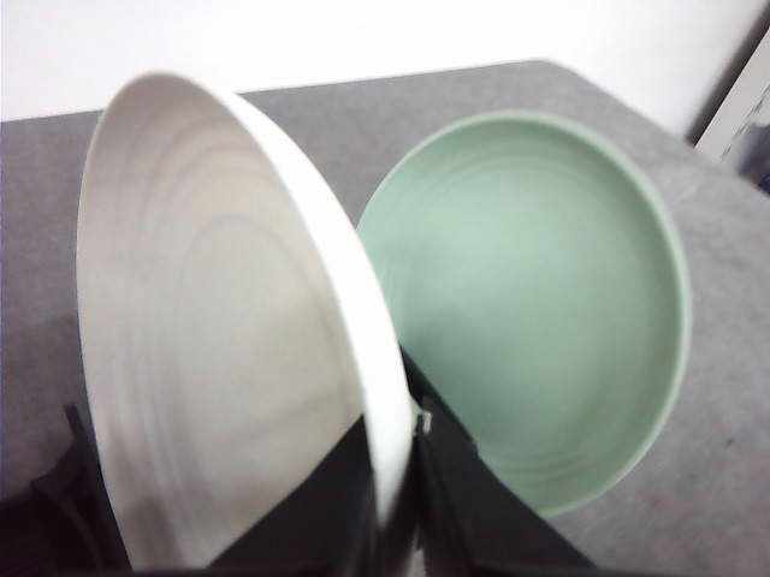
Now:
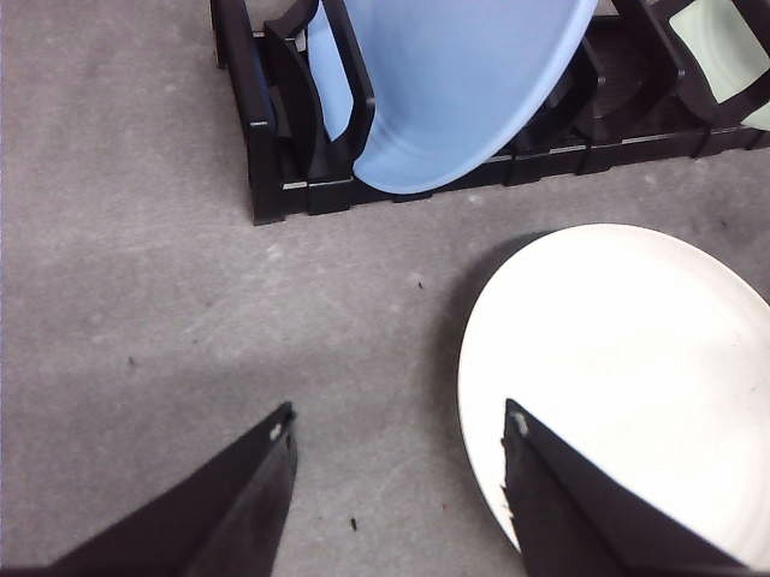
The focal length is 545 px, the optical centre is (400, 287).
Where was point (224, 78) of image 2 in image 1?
out of view
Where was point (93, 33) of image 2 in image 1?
out of view
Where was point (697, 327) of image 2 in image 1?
out of view
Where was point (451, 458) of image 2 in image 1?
out of view
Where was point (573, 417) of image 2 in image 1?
out of view
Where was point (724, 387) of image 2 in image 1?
out of view
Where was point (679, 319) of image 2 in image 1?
out of view
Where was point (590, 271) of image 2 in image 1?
out of view
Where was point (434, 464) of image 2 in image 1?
out of view
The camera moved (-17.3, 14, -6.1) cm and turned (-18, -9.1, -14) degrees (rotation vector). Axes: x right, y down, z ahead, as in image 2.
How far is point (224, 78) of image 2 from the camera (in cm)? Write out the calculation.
Same point in image 1: out of view, so can't triangulate
Estimated depth: about 32.8 cm
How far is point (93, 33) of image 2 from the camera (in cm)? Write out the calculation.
Same point in image 1: out of view, so can't triangulate
Estimated depth: about 32.1 cm
